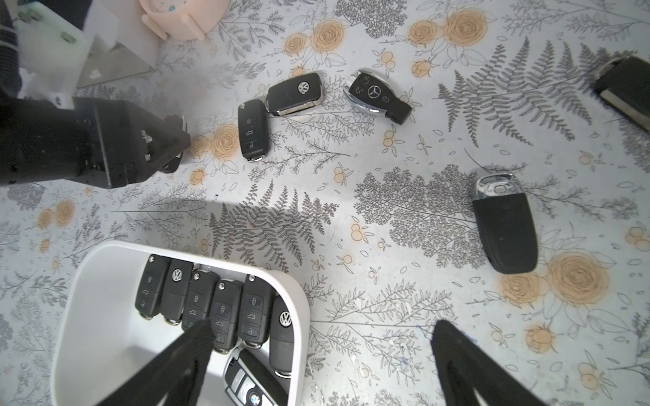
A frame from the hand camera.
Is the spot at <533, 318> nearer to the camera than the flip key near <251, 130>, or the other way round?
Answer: The spot at <533, 318>
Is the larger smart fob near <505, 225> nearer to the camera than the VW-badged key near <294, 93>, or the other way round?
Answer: The larger smart fob
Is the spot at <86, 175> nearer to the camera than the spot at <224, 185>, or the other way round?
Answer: The spot at <86, 175>
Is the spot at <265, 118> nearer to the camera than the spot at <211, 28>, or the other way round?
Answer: The spot at <265, 118>
